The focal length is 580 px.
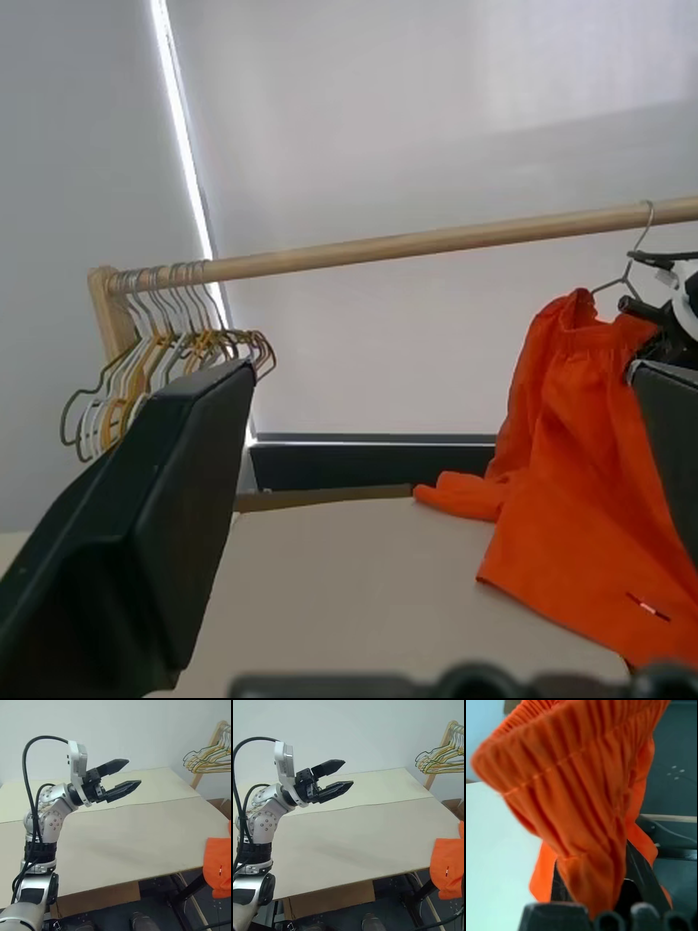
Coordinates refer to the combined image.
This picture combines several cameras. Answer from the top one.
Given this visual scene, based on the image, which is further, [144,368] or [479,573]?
[144,368]

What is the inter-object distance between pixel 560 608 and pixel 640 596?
0.223 ft

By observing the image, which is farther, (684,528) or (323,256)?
(323,256)

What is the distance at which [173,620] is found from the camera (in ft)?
0.23

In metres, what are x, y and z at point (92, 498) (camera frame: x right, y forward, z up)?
(-0.029, 0.067, -0.017)

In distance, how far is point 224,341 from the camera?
839 mm

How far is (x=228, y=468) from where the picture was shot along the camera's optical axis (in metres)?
0.09

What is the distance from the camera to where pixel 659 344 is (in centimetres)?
47.2

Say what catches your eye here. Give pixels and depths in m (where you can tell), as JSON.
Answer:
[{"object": "thin wire hanger", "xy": [624, 276]}, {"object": "hanging shorts", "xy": [578, 450], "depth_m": 0.558}]

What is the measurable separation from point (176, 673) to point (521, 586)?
0.48 m

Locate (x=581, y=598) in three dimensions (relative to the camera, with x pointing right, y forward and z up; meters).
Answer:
(0.195, 0.466, -0.210)

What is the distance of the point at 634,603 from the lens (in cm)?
45.4

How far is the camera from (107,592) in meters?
0.07

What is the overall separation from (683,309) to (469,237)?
0.776 feet

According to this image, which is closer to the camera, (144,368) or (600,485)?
(600,485)

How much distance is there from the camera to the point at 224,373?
0.316ft

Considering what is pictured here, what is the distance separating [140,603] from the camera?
0.07 m

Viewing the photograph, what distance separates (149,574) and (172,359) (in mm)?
747
